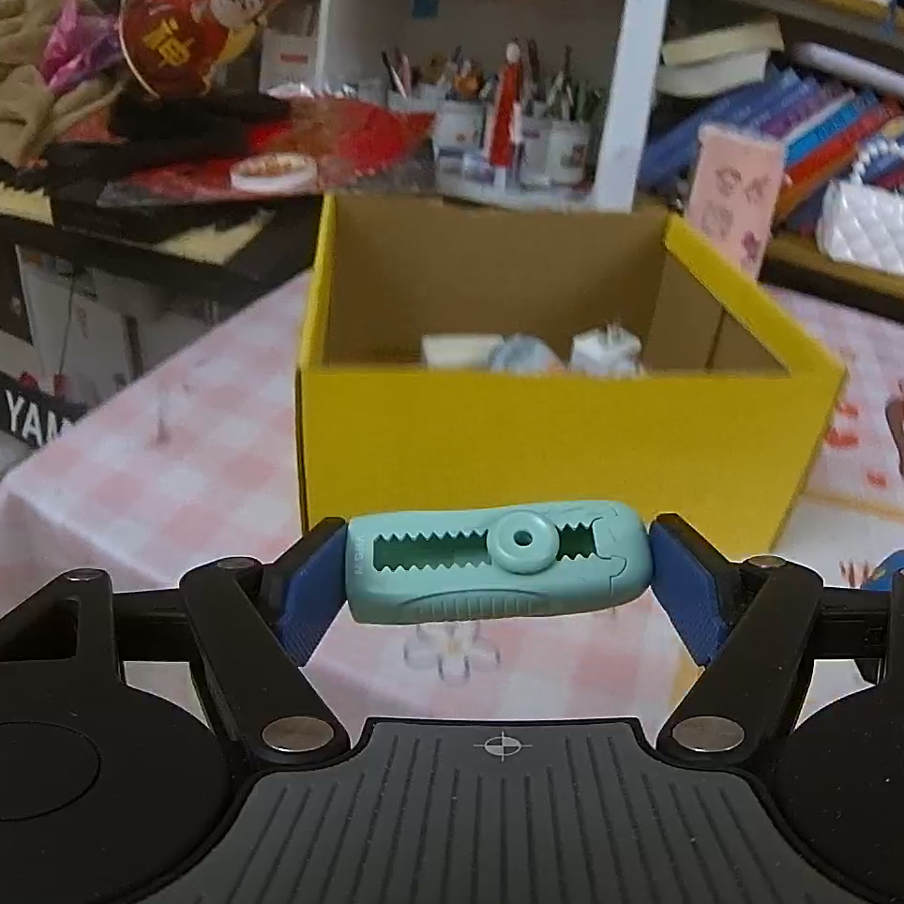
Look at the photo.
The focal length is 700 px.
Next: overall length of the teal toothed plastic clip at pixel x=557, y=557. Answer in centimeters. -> About 5.6 cm.
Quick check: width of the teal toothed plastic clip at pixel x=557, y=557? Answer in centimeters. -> About 2.1 cm across.
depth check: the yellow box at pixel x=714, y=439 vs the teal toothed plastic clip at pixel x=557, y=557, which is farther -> The yellow box is further.
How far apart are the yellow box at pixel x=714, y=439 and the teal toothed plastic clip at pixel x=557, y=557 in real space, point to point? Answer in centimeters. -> ~18.1 cm
